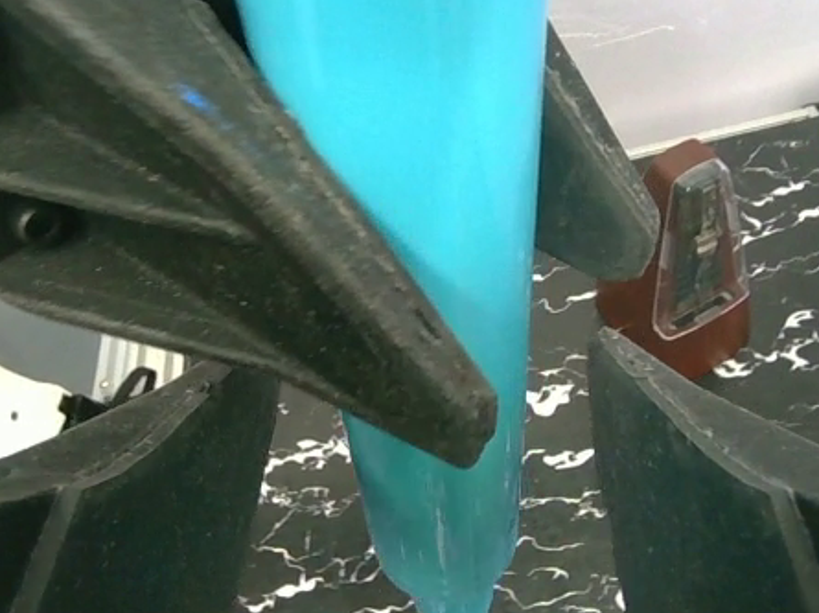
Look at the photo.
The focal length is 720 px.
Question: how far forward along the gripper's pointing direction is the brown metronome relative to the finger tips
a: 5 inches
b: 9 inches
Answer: b

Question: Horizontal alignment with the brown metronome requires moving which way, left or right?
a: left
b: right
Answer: b

